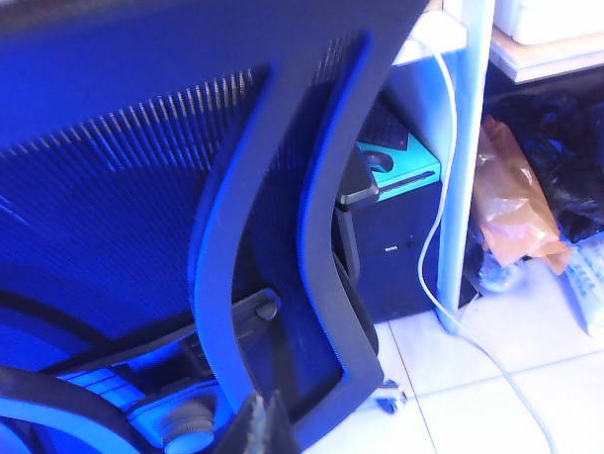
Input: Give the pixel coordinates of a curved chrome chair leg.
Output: not in frame
Input: If I'm looking through this camera, how far away is the white table leg?
Output: 69.4 cm
